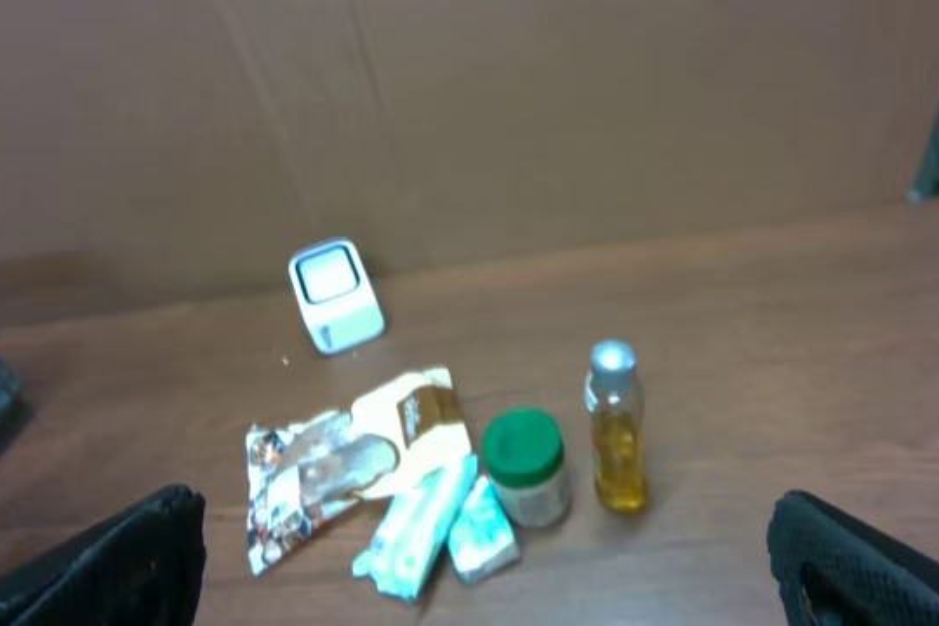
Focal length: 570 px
Say how far the green-lidded jar at <524, 444> is from the yellow bottle at <612, 390>. approx. 9.2 cm
How long is the green-lidded jar in reality? approx. 10.0 cm
Width of the yellow bottle please. approx. 3.6 cm
Width across the green-lidded jar, please. approx. 6.1 cm
